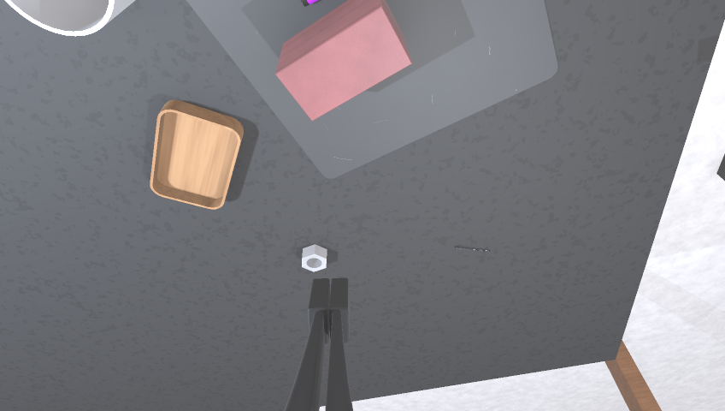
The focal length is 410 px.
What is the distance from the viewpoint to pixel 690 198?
1.615 metres

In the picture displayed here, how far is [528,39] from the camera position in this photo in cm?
36.6

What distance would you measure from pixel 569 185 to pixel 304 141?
317 millimetres

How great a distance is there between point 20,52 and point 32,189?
0.555 ft

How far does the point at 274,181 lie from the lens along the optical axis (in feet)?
1.518

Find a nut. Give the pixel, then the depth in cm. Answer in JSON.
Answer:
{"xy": [316, 261], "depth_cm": 55.1}

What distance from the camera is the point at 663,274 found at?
6.400 feet

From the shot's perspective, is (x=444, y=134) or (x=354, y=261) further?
(x=354, y=261)

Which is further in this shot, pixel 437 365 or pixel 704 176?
pixel 704 176

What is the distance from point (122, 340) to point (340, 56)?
62.8 centimetres

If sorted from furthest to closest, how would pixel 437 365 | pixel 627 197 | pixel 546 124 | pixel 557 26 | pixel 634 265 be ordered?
pixel 437 365 > pixel 634 265 > pixel 627 197 > pixel 546 124 > pixel 557 26

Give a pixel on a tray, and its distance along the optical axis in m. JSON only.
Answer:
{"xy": [194, 154], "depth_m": 0.430}

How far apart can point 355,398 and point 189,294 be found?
0.457m

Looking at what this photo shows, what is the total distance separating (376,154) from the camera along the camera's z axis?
0.443 metres

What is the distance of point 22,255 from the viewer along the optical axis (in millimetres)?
527

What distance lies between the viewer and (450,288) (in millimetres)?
616

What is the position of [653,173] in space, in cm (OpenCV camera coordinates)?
(34.4, -3.8, 48.0)

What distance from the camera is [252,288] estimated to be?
59.6 centimetres

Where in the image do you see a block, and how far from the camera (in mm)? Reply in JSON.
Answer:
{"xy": [342, 56], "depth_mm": 303}

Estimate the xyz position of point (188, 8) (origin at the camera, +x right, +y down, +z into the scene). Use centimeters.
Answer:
(-14.4, -16.3, 33.7)
